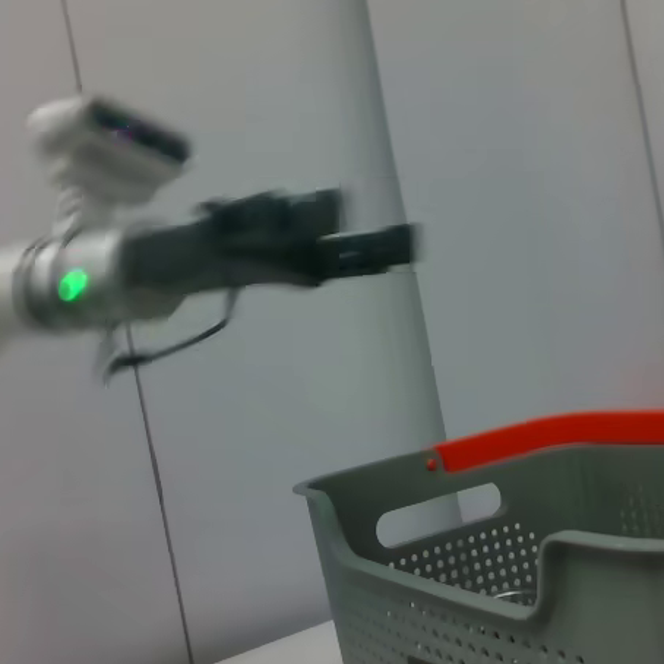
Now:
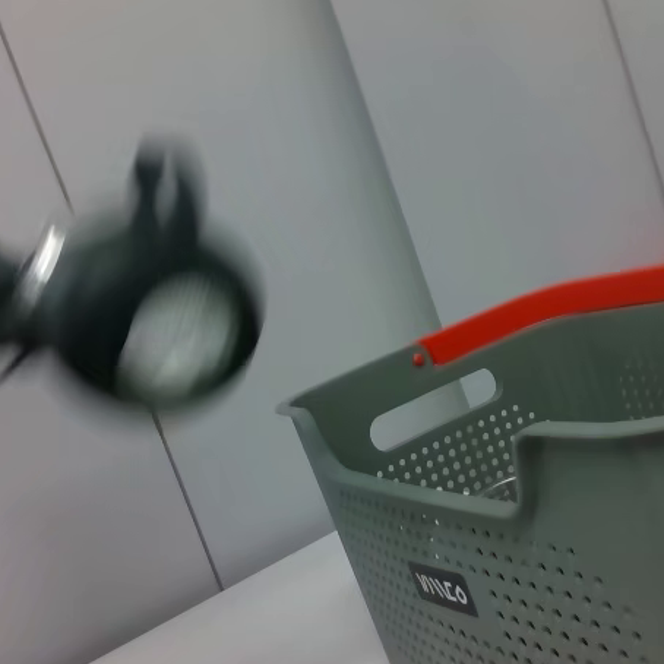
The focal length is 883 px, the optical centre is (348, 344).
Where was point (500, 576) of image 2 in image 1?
out of view
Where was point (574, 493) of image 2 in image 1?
[592, 602]
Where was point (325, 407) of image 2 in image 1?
[341, 493]
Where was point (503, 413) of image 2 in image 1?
[505, 529]
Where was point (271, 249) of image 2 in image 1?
[296, 339]
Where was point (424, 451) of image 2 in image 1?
[425, 554]
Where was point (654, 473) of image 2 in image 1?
out of view
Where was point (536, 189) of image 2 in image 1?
[561, 321]
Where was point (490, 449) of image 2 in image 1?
[488, 563]
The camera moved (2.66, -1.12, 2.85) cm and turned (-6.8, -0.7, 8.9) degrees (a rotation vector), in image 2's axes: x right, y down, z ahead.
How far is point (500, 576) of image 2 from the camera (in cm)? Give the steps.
Match in image 1: out of view, so can't triangulate
Depth ≈ 38.5 cm
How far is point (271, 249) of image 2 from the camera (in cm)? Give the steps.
Match in image 1: (296, 339)
Lens distortion: small
Without the rotation = (296, 339) rotated by (6.8, 0.7, -8.9) degrees = (298, 241)
Parallax in x = 298 - 271 = 27 px
Pixels from centre = 298 - 348 = -50 px
Depth = (focal length · move right - pixels from centre · move ahead) / parallax = (883 · 2.66 - (-50) · 2.85) / 27 = (2348.78 - (-142.5)) / 27 = 2491.28 / 27 = 92.3 cm
